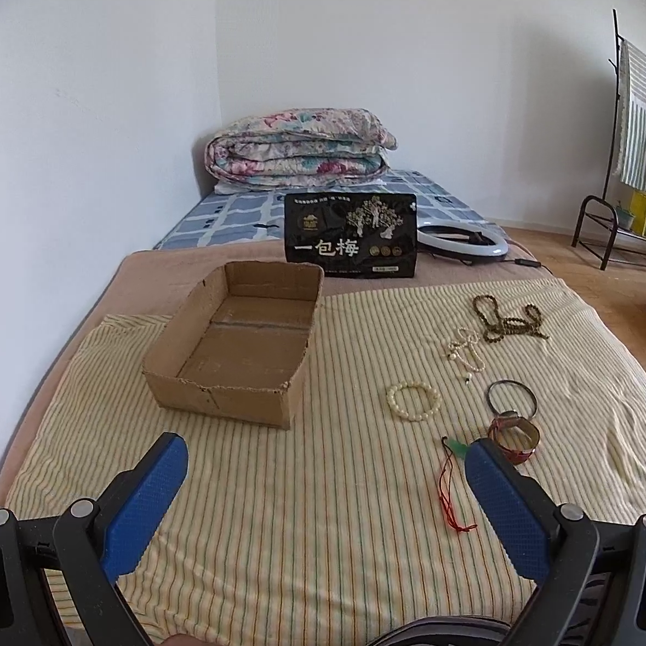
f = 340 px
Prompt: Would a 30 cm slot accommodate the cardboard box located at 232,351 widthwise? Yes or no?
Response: Yes

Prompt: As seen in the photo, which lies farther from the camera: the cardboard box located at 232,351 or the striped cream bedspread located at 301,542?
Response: cardboard box

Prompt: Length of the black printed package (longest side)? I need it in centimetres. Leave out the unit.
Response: 23.4

